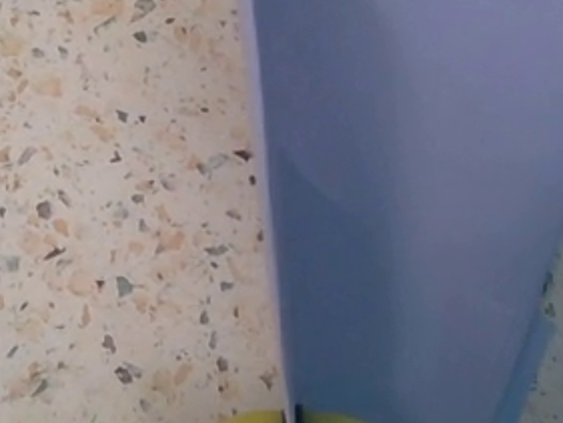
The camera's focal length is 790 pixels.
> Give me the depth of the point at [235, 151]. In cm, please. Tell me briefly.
Along the camera's viewing axis, the point at [235, 151] is 12.6 cm out.
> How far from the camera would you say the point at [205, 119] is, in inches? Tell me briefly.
Measured from the camera, the point at [205, 119] is 5.0 in away.
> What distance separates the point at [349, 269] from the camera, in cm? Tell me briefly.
The distance from the camera to the point at [349, 269] is 12.5 cm.
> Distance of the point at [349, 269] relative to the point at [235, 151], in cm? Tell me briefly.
Measured in 3D, the distance from the point at [235, 151] to the point at [349, 269] is 2.6 cm.
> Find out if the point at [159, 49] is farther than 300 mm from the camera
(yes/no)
no
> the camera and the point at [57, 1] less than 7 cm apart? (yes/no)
no
